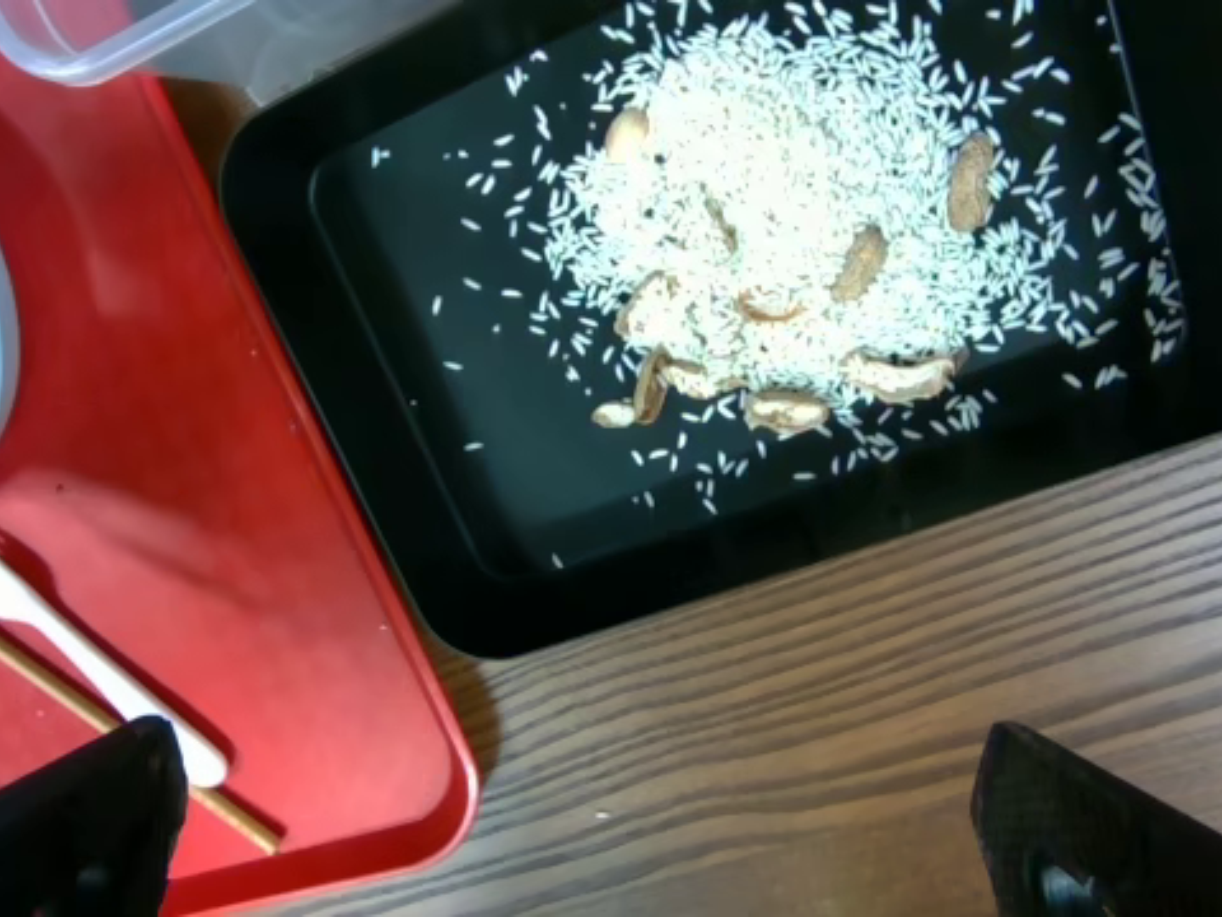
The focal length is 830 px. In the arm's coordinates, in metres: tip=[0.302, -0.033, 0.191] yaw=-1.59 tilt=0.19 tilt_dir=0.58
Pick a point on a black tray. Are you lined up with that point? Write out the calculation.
Black tray: pixel (530, 556)
Spot straight below the gripper: (644, 410)
Error right in the image ≈ -0.042 m
Error up in the image ≈ -0.059 m
Image right, in the arm's axes = (cos(yaw), sin(yaw)) = (cos(-1.59), sin(-1.59)) = (-0.019, -1.000)
Image up, in the arm's axes = (-sin(yaw), cos(yaw)) = (1.000, -0.019)
Move = error right × image right + error up × image up = -0.042 × (-0.019, -1.000) + (-0.059) × (1.000, -0.019) = (-0.058, 0.043) m
Target = tip + move = (0.302, -0.033) + (-0.058, 0.043) = (0.244, 0.010) m
Length of the move = √((-0.058)² + 0.043²) = 0.072 m
Lined up (within 0.02 m)? 0.072 ≥ 0.02, so no
